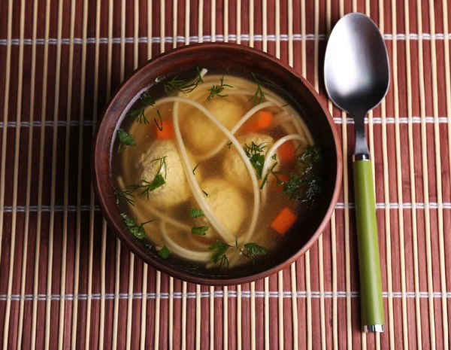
Q1. Actual length of the diced carrot piece at 258,121, please. Use centimeters. A rough figure will do. Tell me briefly.
A1. It's about 2 cm long.

Q2. What's the grasp width for the diced carrot piece at 258,121, in centimeters? A rough figure will do. Tell me briefly.
A2. It measures about 1 cm.

Q3. What is the longest dimension of the spoon at 358,98, in centimeters? A rough figure will do. Tell me briefly.
A3. It's about 21 cm long.

Q4. need distance the spoon at 358,98 to the bowl of soup at 216,165
Use centimeters. A rough figure will do. Tell me briefly.
A4. I get 11 cm.

Q5. gripper aperture needed for the meatball at 168,171, in centimeters? A rough figure will do. Tell me briefly.
A5. Just about 4 cm.

